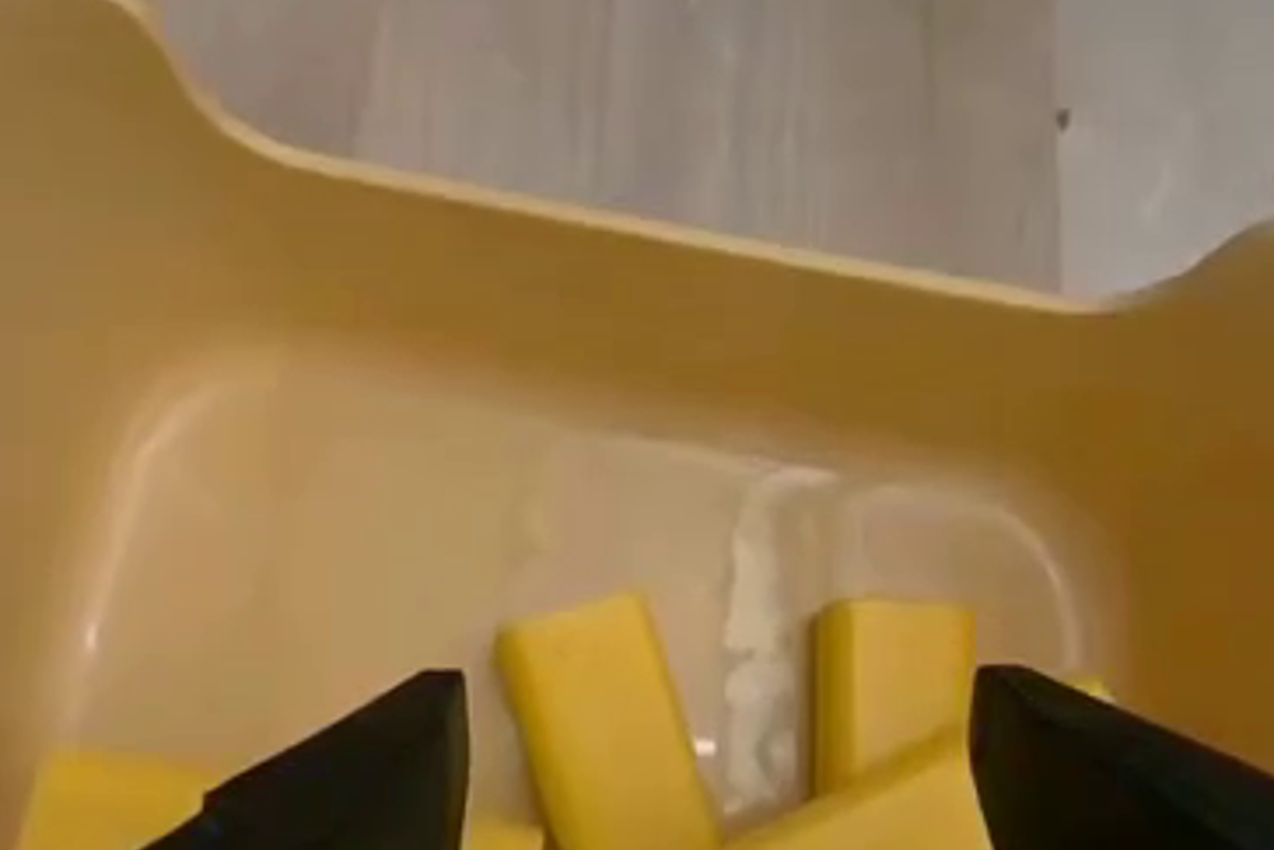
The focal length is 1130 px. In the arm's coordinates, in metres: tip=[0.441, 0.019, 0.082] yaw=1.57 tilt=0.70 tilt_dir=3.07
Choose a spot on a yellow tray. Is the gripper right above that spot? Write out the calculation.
Yellow tray: at (544, 218)
Going straight down, the gripper lands at: (664, 782)
Offset right in the image: about -0.020 m
Offset up in the image: about 0.074 m
Image right, in the arm's axes = (cos(yaw), sin(yaw)) = (cos(1.57), sin(1.57)) = (0.001, 1.000)
Image up, in the arm's axes = (-sin(yaw), cos(yaw)) = (-1.000, 0.001)
Move = offset right * image right + offset up * image up = -0.020 * (0.001, 1.000) + 0.074 * (-1.000, 0.001) = (-0.074, -0.020) m
Goal = tip + move = (0.441, 0.019) + (-0.074, -0.020) = (0.367, -0.001) m
Distance to move = sqrt((-0.074)^2 + (-0.020)^2) = 0.077 m
Lined up (within 0.02 m)? 0.077 >= 0.02, so no
